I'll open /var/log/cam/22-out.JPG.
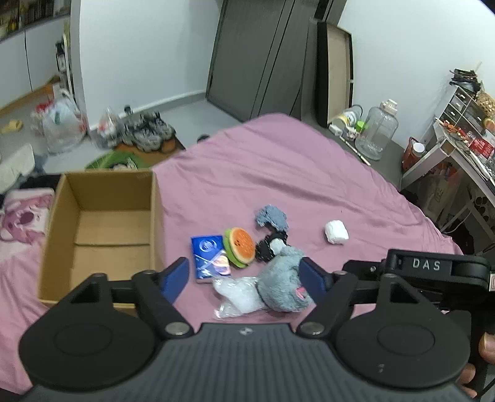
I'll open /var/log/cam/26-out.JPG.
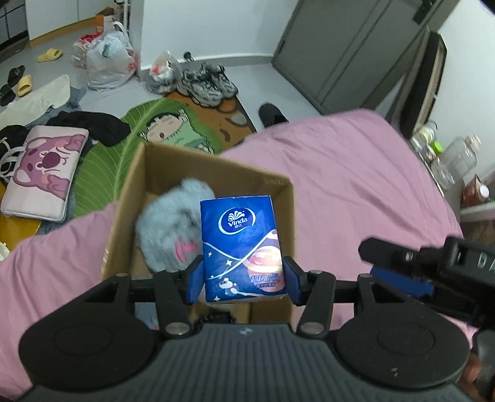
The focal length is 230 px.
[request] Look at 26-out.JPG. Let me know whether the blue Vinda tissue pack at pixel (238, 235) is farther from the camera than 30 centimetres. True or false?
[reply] False
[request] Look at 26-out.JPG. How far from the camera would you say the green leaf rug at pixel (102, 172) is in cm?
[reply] About 69.2 centimetres
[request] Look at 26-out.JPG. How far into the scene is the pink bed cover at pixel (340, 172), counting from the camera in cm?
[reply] About 36.4 centimetres
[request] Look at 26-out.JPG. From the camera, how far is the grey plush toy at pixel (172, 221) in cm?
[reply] About 19.3 centimetres
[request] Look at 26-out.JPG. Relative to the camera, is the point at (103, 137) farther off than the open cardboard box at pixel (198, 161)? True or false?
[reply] True
